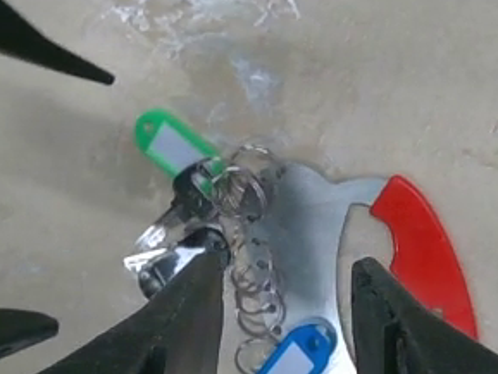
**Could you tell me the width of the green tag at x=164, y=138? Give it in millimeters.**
23 mm.

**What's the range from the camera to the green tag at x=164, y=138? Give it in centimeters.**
30.9 cm.

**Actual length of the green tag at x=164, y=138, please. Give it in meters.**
0.033 m.

